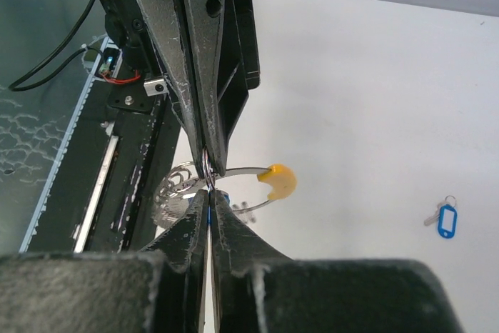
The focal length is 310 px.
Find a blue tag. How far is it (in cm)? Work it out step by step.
Pixel: (448, 214)
Edges: (445, 238), (449, 205)
Apparent span = √((449 − 445)² + (238 − 205)²) = 33 px
Physical span ≈ 4.8 cm
Depth = focal length × physical span / apparent span = 310 × 4.8 / 33 = 45.1 cm
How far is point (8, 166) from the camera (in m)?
0.438
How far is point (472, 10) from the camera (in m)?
0.638
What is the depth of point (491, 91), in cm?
51.7
